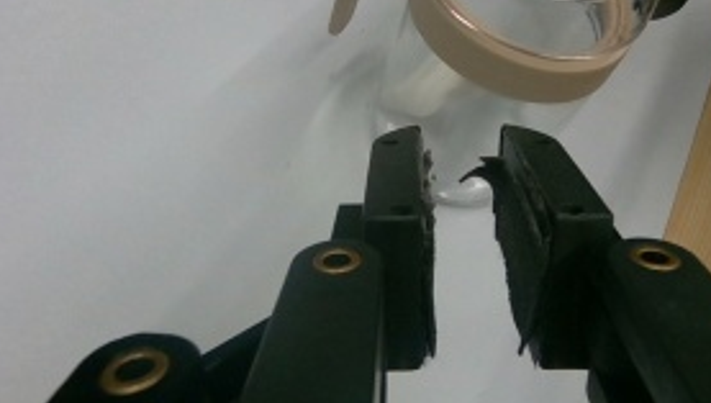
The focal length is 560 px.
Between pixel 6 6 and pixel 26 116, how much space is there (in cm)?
6.1

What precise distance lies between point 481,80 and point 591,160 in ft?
0.42

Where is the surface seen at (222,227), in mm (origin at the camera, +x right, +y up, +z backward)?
(-51, -10, -223)

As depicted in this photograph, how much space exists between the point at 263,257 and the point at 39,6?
0.15 m

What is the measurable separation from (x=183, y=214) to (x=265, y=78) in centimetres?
7.7

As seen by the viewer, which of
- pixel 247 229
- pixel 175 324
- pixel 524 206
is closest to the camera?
pixel 524 206

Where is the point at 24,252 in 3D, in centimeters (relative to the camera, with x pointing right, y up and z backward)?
(-11.3, -1.7, -20.6)

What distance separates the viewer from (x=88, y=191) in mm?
221

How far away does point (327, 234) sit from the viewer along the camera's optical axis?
0.748ft

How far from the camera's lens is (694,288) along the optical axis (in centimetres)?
6.3

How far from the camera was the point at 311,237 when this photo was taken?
0.744ft

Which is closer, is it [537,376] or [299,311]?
[299,311]

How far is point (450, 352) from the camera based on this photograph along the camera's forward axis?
21.2 centimetres

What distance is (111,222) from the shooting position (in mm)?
216

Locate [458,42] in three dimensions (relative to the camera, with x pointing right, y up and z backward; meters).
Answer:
(0.032, 0.050, -0.171)

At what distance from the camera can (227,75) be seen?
25.9 centimetres

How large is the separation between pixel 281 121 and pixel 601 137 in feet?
0.54

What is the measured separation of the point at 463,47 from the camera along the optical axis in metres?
0.17

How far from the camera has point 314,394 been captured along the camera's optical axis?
5.5 centimetres

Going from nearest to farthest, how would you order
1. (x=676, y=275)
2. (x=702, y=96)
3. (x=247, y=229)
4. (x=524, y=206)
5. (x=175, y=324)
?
(x=676, y=275) → (x=524, y=206) → (x=175, y=324) → (x=247, y=229) → (x=702, y=96)

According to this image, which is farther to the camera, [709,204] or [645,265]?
[709,204]

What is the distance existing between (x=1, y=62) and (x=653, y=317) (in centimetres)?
26.3

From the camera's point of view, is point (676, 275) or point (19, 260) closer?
point (676, 275)
